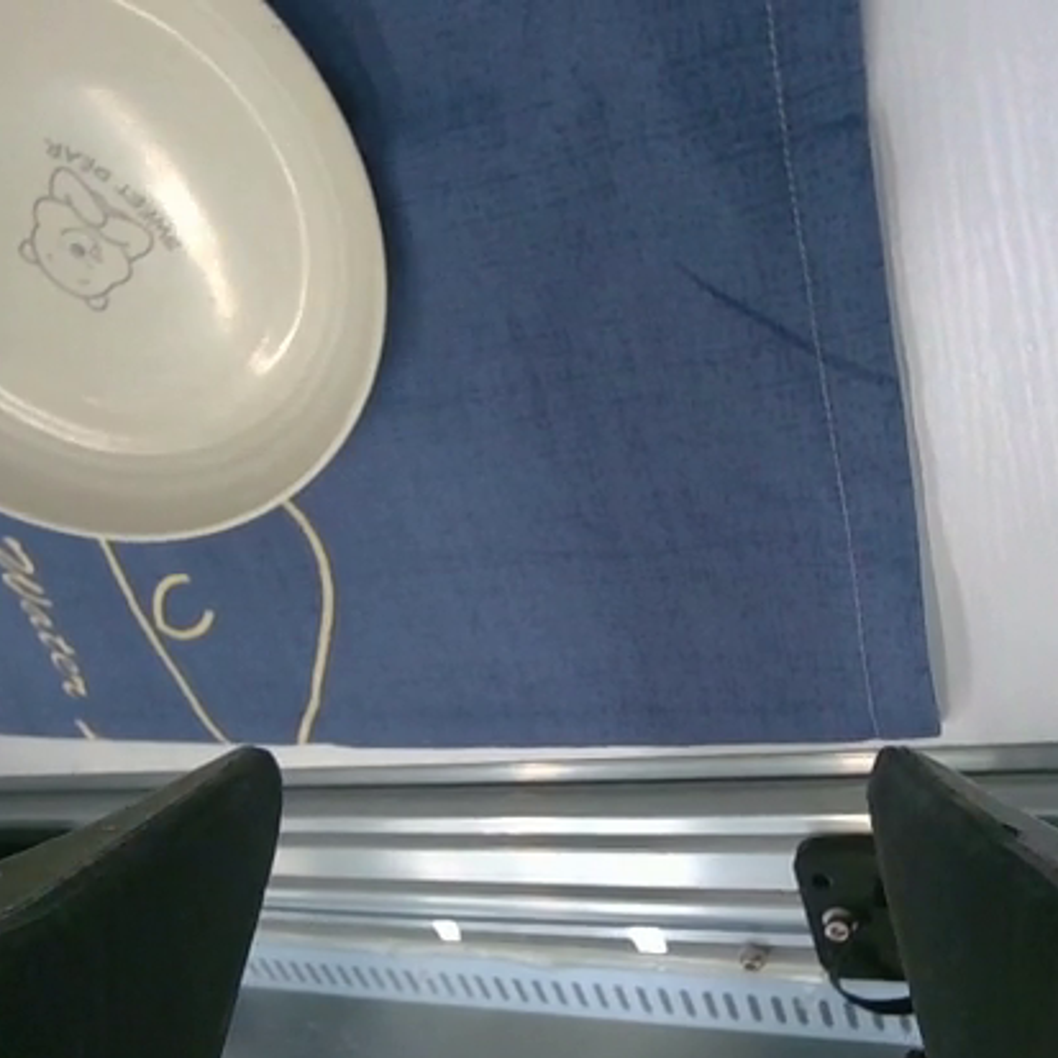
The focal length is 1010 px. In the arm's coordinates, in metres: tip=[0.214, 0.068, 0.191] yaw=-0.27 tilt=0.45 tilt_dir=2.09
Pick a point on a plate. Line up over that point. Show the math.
Plate: at (98, 203)
Going straight down, the gripper lands at: (779, 390)
Offset right in the picture: about -0.231 m
Offset up in the picture: about 0.037 m
Picture right, in the arm's axes = (cos(yaw), sin(yaw)) = (cos(-0.27), sin(-0.27)) = (0.964, -0.267)
Picture up, in the arm's axes = (-sin(yaw), cos(yaw)) = (0.267, 0.964)
Move = offset right * picture right + offset up * picture up = -0.231 * (0.964, -0.267) + 0.037 * (0.267, 0.964) = (-0.213, 0.097) m
Goal = tip + move = (0.214, 0.068) + (-0.213, 0.097) = (0.001, 0.165) m
Length of the move = sqrt((-0.213)^2 + 0.097^2) = 0.234 m
Lined up before the move (within 0.02 m)? 0.234 >= 0.02, so no
